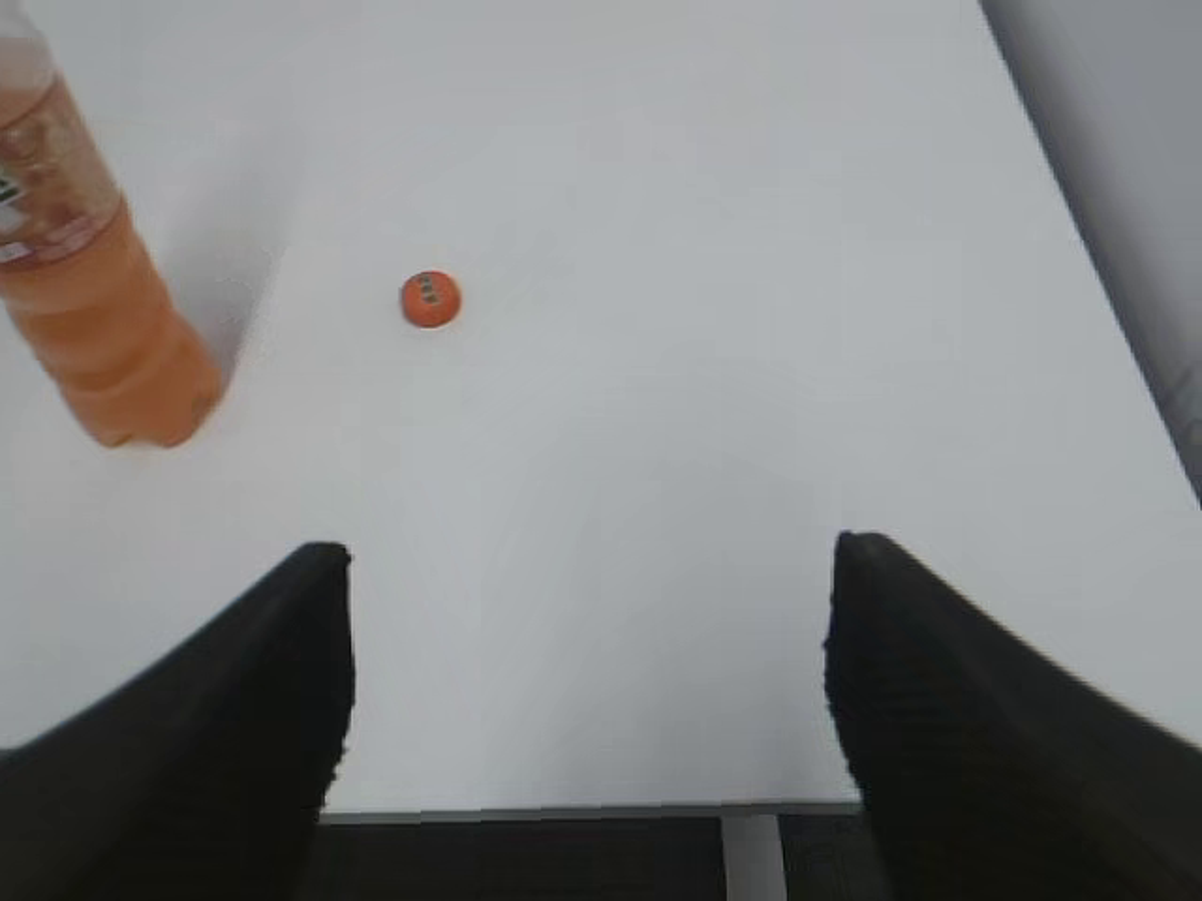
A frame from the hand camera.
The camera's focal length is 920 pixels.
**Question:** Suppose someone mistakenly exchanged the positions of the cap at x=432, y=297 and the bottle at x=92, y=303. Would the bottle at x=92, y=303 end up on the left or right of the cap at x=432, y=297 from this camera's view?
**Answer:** Right.

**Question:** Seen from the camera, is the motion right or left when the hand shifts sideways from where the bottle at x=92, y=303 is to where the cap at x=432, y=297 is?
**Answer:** Right.

